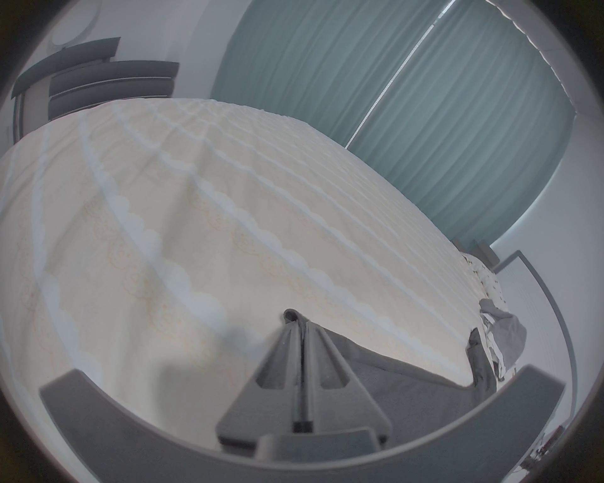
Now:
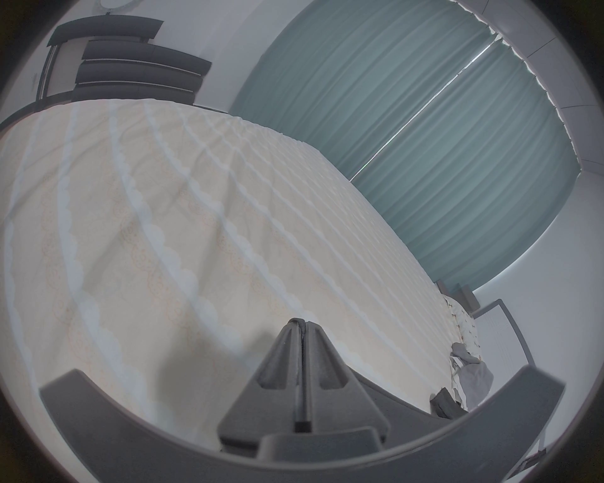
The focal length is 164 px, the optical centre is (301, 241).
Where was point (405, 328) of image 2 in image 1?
[433, 284]
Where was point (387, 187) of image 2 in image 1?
[385, 149]
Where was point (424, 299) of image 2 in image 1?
[444, 255]
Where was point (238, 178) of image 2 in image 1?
[216, 145]
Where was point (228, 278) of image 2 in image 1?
[204, 236]
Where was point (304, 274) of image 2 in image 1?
[304, 228]
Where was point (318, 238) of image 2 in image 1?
[317, 193]
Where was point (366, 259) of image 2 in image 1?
[376, 214]
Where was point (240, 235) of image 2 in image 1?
[219, 192]
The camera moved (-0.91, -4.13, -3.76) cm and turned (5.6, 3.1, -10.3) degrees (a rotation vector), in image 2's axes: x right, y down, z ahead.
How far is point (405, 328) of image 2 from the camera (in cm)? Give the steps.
Match in image 1: (433, 284)
Lens distortion: too large to triangulate
Estimated depth ≈ 31.0 cm
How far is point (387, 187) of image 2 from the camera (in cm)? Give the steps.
Match in image 1: (385, 149)
Lens distortion: too large to triangulate
Estimated depth ≈ 118.8 cm
